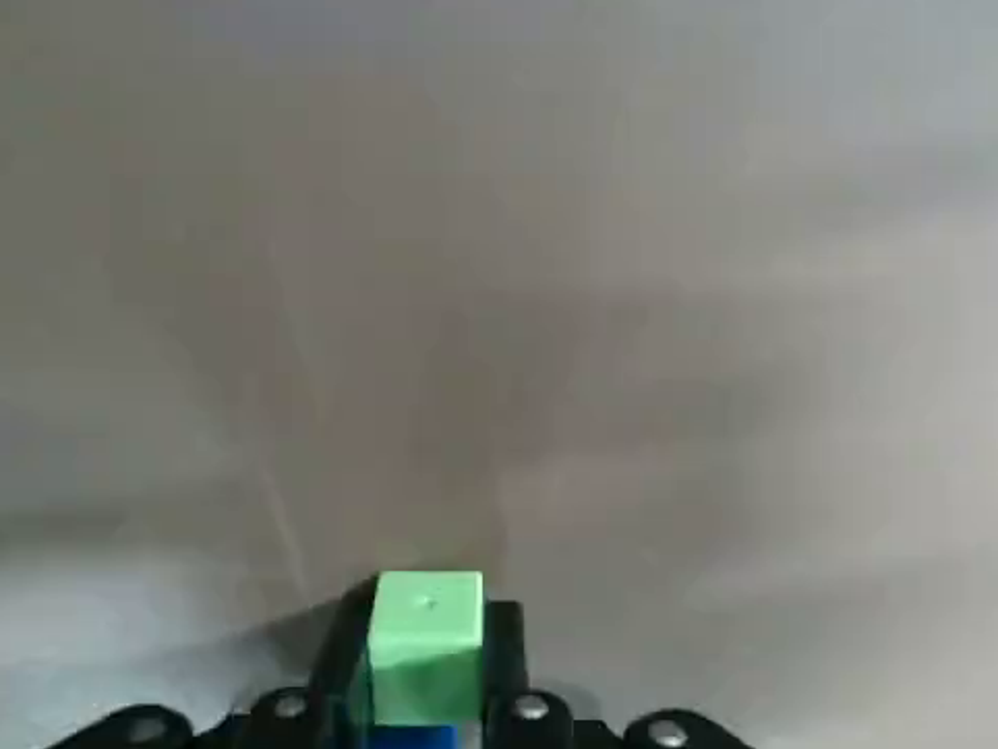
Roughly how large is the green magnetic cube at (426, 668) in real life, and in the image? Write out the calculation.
Actual size ≈ 2.6 cm
Edge pixels: (426, 572), (426, 725)
Size in the image = 725 − 572 = 153 px
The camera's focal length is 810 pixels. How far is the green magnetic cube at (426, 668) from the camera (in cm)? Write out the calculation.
Depth = focal length × actual size ÷ size in the image = 810 × 2.6 ÷ 153 = 13.8 cm
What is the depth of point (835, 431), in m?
0.153
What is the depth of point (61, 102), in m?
0.113
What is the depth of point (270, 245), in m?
0.125
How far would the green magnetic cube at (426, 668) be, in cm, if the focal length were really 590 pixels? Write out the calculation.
Depth = focal length × actual size ÷ size in the image = 590 × 2.6 ÷ 153 = 10.0 cm
